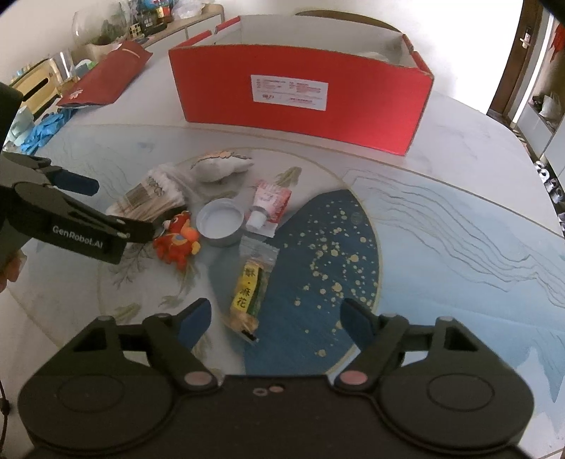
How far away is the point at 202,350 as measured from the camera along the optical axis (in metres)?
0.164

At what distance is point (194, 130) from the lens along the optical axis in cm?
29.7

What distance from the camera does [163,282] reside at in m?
0.190

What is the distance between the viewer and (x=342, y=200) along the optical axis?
0.231 metres

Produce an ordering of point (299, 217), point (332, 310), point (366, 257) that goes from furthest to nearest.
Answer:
point (299, 217)
point (366, 257)
point (332, 310)

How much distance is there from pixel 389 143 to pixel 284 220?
15.1 centimetres

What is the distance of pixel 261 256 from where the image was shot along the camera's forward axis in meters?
0.189

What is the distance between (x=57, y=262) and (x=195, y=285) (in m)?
0.166

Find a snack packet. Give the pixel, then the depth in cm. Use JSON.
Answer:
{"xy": [251, 286], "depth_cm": 16.9}

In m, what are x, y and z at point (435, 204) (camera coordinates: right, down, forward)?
(0.158, -0.037, 0.229)

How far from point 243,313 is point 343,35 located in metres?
0.417

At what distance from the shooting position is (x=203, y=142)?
0.282 metres

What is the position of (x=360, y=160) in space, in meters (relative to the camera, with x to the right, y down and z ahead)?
(0.087, -0.086, 0.260)

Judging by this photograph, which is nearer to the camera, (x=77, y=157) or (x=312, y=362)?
(x=312, y=362)

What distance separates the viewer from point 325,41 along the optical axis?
327mm

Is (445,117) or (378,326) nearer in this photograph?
(378,326)

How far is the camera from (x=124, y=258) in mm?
202

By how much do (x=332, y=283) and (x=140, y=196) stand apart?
17.6 centimetres
